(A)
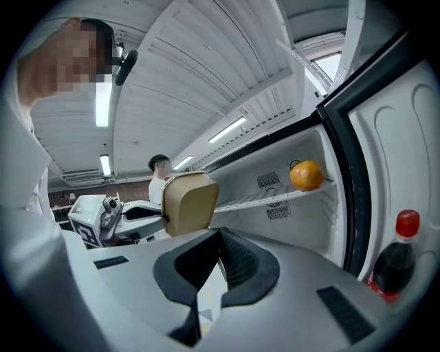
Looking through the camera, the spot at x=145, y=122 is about 174.5cm away.
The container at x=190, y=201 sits 16.5cm from the camera.
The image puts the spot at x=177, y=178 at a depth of 16.8cm.
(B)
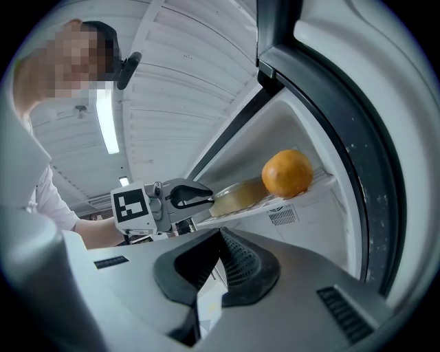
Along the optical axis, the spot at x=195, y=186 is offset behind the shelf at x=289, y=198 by 12.0cm.
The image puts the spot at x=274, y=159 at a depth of 11.6cm.
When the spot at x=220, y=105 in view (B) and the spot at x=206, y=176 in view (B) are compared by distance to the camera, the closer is the spot at x=206, y=176 in view (B).
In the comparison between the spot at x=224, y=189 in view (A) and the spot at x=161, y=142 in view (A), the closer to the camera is the spot at x=224, y=189 in view (A).
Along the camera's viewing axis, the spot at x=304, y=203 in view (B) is 25.4cm out.
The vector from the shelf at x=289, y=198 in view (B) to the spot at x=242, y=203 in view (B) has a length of 9.1cm.
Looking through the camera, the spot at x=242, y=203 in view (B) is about 19.1cm away.
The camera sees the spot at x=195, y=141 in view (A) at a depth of 290.5cm.
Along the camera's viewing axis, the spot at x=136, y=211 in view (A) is 17.9cm out.
